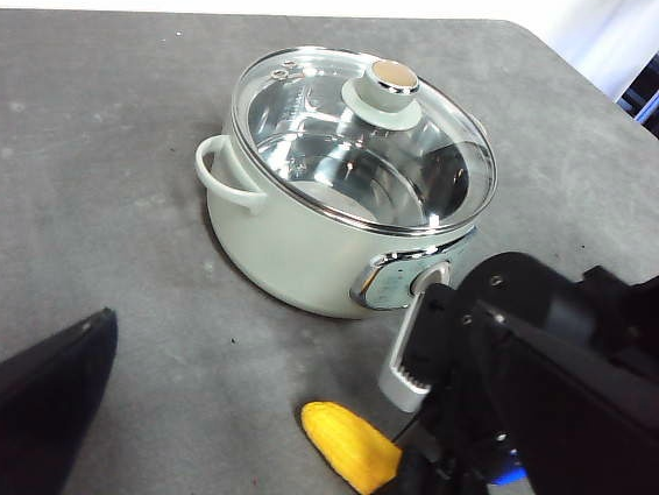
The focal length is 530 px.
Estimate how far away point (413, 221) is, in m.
0.51
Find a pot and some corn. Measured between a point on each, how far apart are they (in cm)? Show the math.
Pot: pixel (349, 183), depth ~ 56.1 cm
Corn: pixel (358, 451), depth ~ 36.0 cm
Difference across the image ~ 19.5 cm
Depth difference = 56.1 - 36.0 = 20.1 cm
Straight-line distance = sqrt(difference across the image**2 + depth difference**2) = sqrt(19.5**2 + 20.1**2) = 28.0 cm
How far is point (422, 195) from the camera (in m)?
0.53
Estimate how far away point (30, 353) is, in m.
0.10
